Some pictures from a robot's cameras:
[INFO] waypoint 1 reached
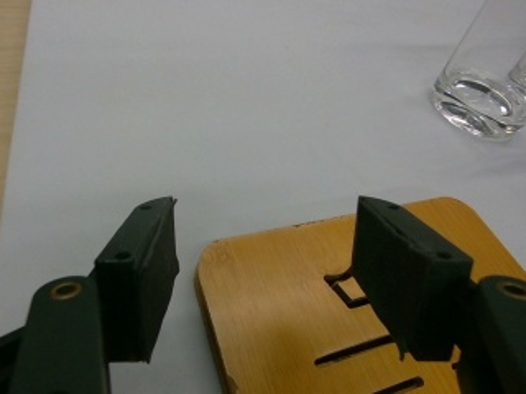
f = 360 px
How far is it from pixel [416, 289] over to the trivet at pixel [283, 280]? roughly 0.073 m
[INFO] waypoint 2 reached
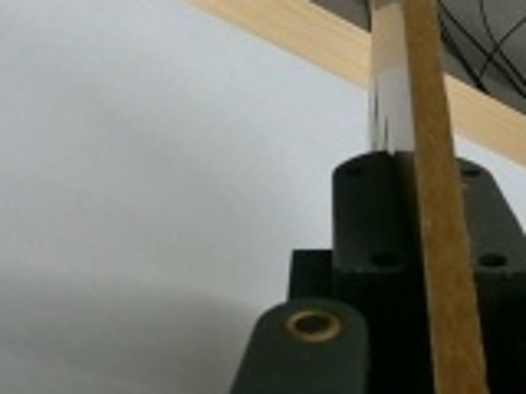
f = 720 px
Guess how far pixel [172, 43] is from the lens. roughly 0.302 m
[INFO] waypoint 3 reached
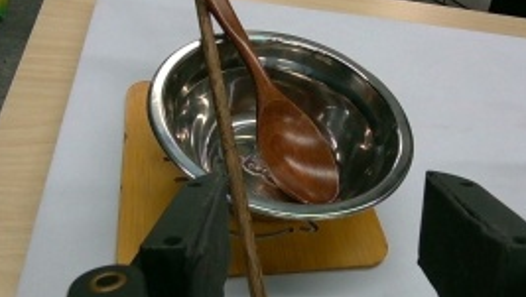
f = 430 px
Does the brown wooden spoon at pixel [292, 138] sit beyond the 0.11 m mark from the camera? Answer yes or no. yes
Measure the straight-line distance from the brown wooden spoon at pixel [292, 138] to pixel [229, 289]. roughly 0.090 m
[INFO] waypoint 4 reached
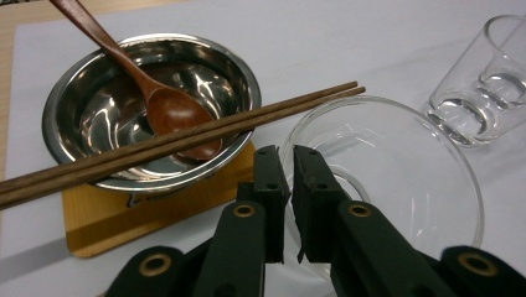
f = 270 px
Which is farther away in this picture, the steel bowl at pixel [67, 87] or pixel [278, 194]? the steel bowl at pixel [67, 87]
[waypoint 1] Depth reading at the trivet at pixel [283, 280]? roughly 0.143 m
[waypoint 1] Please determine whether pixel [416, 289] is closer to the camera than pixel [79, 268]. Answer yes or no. yes
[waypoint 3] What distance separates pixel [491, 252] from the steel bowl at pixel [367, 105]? roughly 0.188 m
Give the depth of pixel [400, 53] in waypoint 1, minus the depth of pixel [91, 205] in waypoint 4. 0.124 m
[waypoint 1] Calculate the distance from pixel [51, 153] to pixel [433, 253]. roughly 0.164 m
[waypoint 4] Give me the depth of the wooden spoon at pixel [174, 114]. roughly 0.201 m
